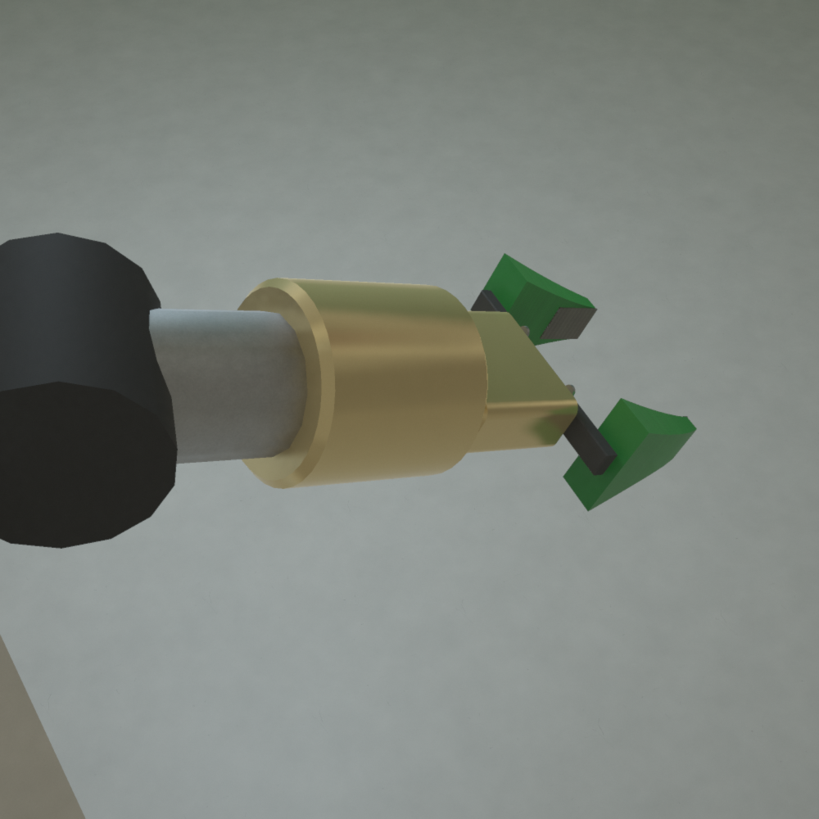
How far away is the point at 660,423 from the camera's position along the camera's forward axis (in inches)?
16.74

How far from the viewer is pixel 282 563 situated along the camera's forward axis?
1.400 m

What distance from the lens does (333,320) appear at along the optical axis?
346 mm

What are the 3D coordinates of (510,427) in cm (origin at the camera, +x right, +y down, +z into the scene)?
(3.7, 0.6, 40.1)

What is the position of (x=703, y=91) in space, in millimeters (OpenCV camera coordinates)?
(606, -657, 2283)

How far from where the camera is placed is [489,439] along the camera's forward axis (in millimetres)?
401

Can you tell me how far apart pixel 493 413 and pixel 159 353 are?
12.6 centimetres

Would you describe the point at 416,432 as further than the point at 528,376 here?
No

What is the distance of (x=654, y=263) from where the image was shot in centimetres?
185.1

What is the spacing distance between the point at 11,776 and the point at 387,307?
19.0 cm

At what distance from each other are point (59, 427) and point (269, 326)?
0.082 meters

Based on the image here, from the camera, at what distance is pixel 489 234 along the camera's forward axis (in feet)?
6.303

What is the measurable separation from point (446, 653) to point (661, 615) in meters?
0.264

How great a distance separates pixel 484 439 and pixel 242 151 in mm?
1851

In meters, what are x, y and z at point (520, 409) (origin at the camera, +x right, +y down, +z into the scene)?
(0.040, 0.000, 0.399)

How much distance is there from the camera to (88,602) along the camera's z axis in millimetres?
1362

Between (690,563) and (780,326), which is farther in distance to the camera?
(780,326)

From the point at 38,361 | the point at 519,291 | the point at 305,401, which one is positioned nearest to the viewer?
the point at 38,361

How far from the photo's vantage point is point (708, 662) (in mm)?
1283

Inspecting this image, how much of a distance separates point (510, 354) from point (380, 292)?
73 millimetres

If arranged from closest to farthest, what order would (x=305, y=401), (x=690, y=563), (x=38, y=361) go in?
(x=38, y=361)
(x=305, y=401)
(x=690, y=563)

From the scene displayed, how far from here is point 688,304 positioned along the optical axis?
5.805ft

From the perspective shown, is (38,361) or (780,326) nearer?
(38,361)
